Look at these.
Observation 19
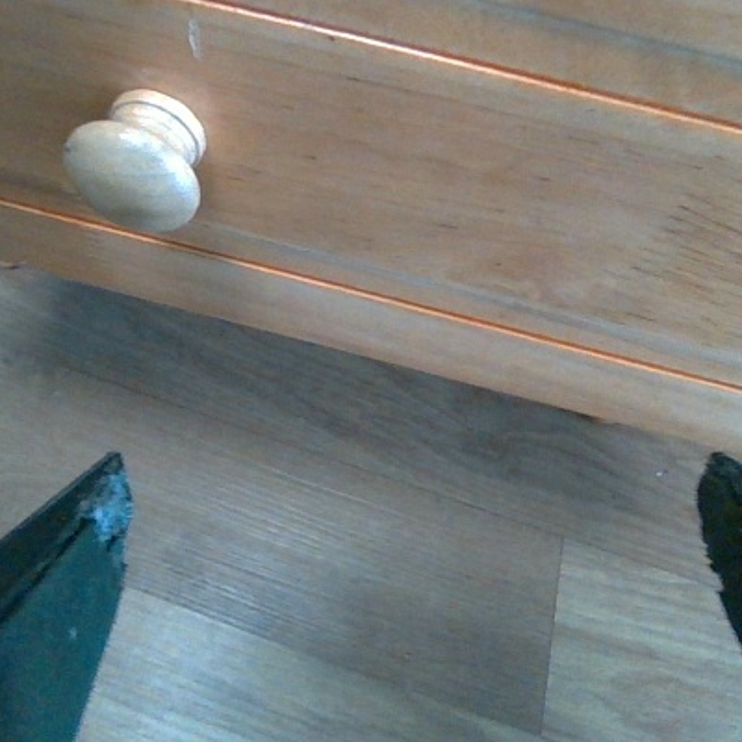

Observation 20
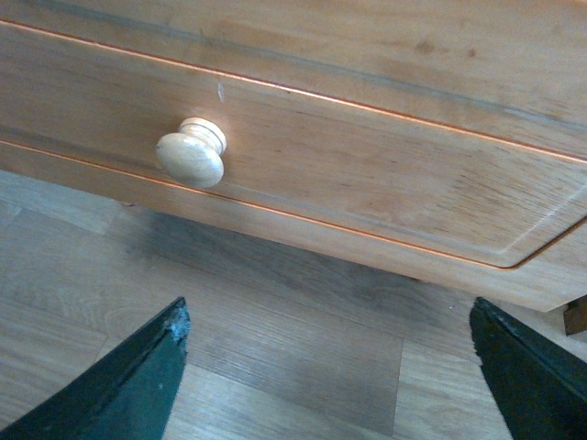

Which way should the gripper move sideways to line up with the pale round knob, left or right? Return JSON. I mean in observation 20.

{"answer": "left"}

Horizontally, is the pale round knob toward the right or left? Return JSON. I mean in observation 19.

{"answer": "left"}

